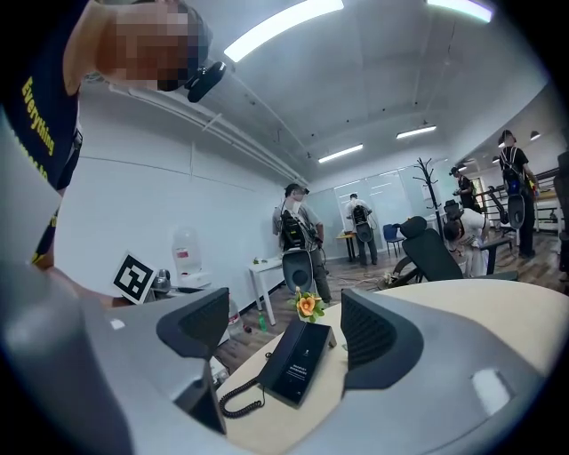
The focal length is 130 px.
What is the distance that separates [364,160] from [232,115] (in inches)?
159.62

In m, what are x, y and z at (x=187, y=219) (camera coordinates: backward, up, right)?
(-1.490, 0.076, -1.228)

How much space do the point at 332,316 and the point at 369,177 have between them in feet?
15.077

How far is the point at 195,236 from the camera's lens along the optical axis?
50.97 inches

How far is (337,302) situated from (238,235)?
6.074 feet

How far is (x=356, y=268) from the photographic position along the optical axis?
109.69 inches

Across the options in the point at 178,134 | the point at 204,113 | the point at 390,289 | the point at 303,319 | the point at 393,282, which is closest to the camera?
the point at 303,319

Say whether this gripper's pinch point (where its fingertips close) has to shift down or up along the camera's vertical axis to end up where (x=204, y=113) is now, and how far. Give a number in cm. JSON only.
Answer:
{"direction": "up", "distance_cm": 146.0}

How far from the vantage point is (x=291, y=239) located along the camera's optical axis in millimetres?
1447

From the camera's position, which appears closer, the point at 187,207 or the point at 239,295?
the point at 187,207

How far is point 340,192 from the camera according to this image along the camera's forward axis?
13.951ft

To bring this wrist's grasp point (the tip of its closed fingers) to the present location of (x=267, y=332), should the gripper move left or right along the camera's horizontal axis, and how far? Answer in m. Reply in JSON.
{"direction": "left", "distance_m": 0.195}

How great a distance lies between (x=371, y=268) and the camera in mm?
2524

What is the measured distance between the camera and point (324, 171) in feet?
14.831

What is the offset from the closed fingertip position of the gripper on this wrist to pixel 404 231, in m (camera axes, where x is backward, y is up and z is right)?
(-0.649, 0.008, 0.850)

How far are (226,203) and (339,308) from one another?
6.960 feet

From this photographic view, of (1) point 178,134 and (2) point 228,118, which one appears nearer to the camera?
(1) point 178,134

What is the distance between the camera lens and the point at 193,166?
1666 millimetres

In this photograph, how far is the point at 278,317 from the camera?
1.631m

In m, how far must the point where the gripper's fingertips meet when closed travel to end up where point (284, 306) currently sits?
2.198

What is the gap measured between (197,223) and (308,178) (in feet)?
13.693

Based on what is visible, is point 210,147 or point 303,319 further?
point 210,147

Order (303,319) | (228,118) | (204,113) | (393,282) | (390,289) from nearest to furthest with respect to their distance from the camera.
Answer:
(303,319), (390,289), (393,282), (204,113), (228,118)

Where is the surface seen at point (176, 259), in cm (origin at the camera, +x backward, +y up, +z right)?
(-119.9, -37.6, -115.9)

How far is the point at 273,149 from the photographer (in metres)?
3.459

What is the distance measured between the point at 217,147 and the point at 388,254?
4.673 metres

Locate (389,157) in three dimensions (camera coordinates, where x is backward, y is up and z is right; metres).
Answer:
(-3.399, 2.164, 3.387)
